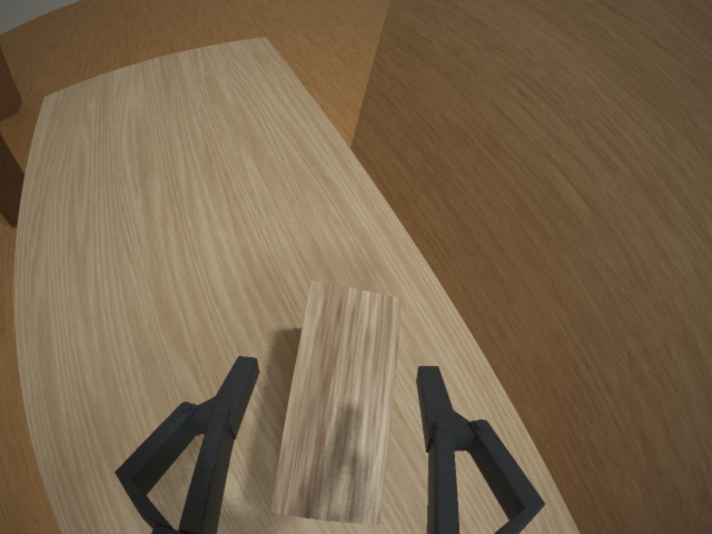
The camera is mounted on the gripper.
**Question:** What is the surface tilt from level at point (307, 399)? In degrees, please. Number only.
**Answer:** 0

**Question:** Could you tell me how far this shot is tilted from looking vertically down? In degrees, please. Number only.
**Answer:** 31

